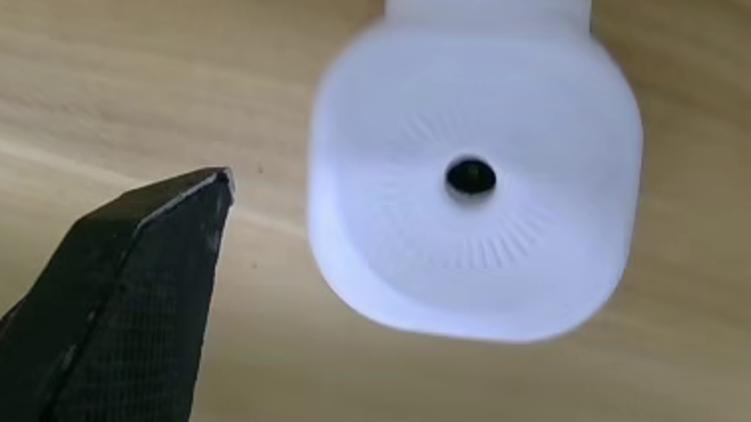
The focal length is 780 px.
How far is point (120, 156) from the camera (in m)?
0.18
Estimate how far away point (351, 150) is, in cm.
12.2
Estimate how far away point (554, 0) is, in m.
0.13
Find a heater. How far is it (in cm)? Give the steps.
Location: (473, 208)
Edge pixels: (331, 63), (632, 90)
Span in pixels = sqrt((632 - 331)^2 + (90 - 63)^2) = 302 px
Actual span ≈ 4.8 cm
Distance = focal length * actual span / span in pixels = 780 * 4.8 / 302 = 12.4 cm
